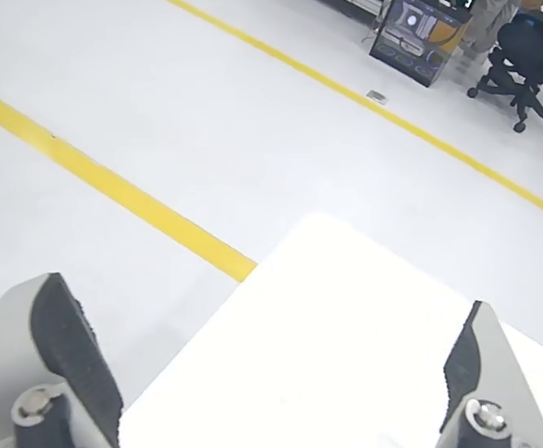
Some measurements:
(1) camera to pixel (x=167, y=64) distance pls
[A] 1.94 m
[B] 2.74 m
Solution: A
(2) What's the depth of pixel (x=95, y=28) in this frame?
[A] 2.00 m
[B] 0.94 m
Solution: A
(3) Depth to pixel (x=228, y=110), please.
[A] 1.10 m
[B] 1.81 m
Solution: B
